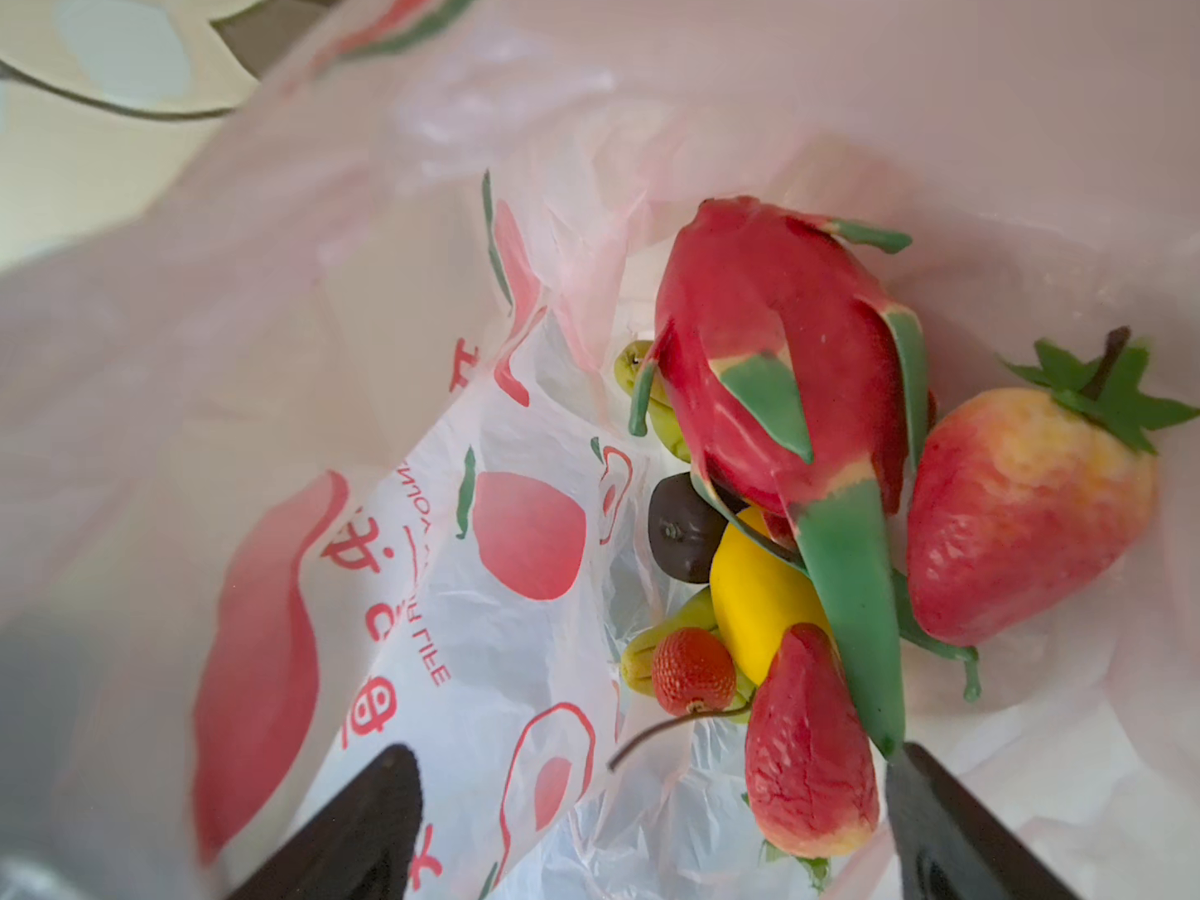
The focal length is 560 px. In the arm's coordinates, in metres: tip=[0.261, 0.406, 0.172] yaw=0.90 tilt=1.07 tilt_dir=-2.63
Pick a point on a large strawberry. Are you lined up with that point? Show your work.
Large strawberry: at (1028, 525)
Going straight down, the gripper lands at: (1020, 617)
Offset right in the picture ≈ 0.006 m
Offset up in the picture ≈ 0.028 m
Picture right, in the arm's axes = (cos(yaw), sin(yaw)) = (cos(0.90), sin(0.90)) = (0.622, 0.783)
Picture up, in the arm's axes = (-sin(yaw), cos(yaw)) = (-0.783, 0.622)
Move = offset right × picture right + offset up × picture up = 0.006 × (0.622, 0.783) + 0.028 × (-0.783, 0.622) = (-0.018, 0.022) m
Target = tip + move = (0.261, 0.406) + (-0.018, 0.022) = (0.243, 0.428) m
Distance to move = √((-0.018)² + 0.022²) = 0.028 m
Lined up (within 0.02 m)? 0.028 ≥ 0.02, so no
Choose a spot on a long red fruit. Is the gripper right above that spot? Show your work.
Long red fruit: at (805, 750)
Going straight down, the gripper lands at: (1020, 617)
Offset right in the picture ≈ -0.040 m
Offset up in the picture ≈ -0.047 m
Picture right, in the arm's axes = (cos(yaw), sin(yaw)) = (cos(0.90), sin(0.90)) = (0.622, 0.783)
Picture up, in the arm's axes = (-sin(yaw), cos(yaw)) = (-0.783, 0.622)
Move = offset right × picture right + offset up × picture up = -0.040 × (0.622, 0.783) + (-0.047) × (-0.783, 0.622) = (0.012, -0.061) m
Target = tip + move = (0.261, 0.406) + (0.012, -0.061) = (0.273, 0.345) m
Distance to move = √(0.012² + (-0.061)²) = 0.062 m
Lined up (within 0.02 m)? 0.062 ≥ 0.02, so no
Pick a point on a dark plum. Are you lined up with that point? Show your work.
Dark plum: at (681, 528)
Going straight down, the gripper lands at: (1020, 617)
Offset right in the picture ≈ -0.163 m
Offset up in the picture ≈ -0.009 m (as if seen from straight overhead; perspective puts the point's pixel above the landing spot)
Picture right, in the arm's axes = (cos(yaw), sin(yaw)) = (cos(0.90), sin(0.90)) = (0.622, 0.783)
Picture up, in the arm's axes = (-sin(yaw), cos(yaw)) = (-0.783, 0.622)
Move = offset right × picture right + offset up × picture up = -0.163 × (0.622, 0.783) + (-0.009) × (-0.783, 0.622) = (-0.094, -0.133) m
Target = tip + move = (0.261, 0.406) + (-0.094, -0.133) = (0.167, 0.273) m
Distance to move = √((-0.094)² + (-0.133)²) = 0.163 m
Lined up (within 0.02 m)? 0.163 ≥ 0.02, so no
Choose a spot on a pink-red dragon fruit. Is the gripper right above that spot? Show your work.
Pink-red dragon fruit: at (775, 377)
Going straight down, the gripper lands at: (1020, 617)
Offset right in the picture ≈ -0.055 m
Offset up in the picture ≈ 0.063 m
Picture right, in the arm's axes = (cos(yaw), sin(yaw)) = (cos(0.90), sin(0.90)) = (0.622, 0.783)
Picture up, in the arm's axes = (-sin(yaw), cos(yaw)) = (-0.783, 0.622)
Move = offset right × picture right + offset up × picture up = -0.055 × (0.622, 0.783) + 0.063 × (-0.783, 0.622) = (-0.084, -0.004) m
Target = tip + move = (0.261, 0.406) + (-0.084, -0.004) = (0.177, 0.402) m
Distance to move = √((-0.084)² + (-0.004)²) = 0.084 m
Lined up (within 0.02 m)? 0.084 ≥ 0.02, so no
